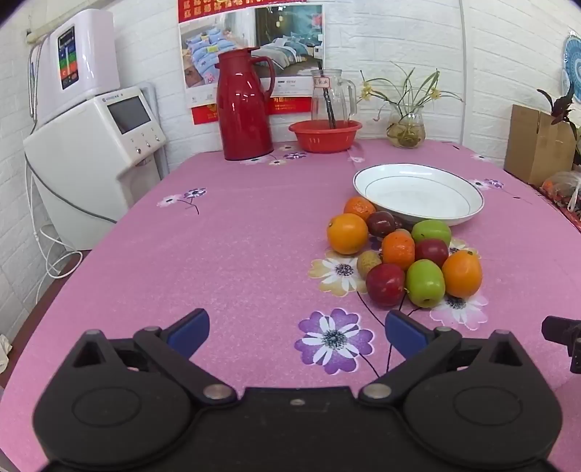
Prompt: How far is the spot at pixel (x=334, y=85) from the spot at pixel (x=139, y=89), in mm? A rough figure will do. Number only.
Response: 577

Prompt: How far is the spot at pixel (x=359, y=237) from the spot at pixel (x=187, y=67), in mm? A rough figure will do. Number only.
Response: 702

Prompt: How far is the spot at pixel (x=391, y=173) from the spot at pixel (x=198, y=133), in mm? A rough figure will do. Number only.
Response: 595

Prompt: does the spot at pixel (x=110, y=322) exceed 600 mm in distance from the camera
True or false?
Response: false

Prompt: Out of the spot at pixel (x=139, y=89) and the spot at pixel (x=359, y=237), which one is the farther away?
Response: spot at pixel (x=139, y=89)

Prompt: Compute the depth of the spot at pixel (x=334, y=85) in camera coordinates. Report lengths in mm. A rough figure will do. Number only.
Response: 552

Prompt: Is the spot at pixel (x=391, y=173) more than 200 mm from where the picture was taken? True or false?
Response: true

